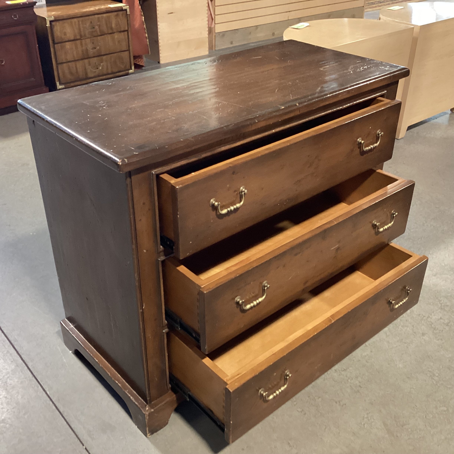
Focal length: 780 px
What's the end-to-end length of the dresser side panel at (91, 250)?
It measures roughly 0.74 m.
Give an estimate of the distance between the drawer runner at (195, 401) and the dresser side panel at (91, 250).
I get 0.47 m.
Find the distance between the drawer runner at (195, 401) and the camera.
Approximately 1.99 m.
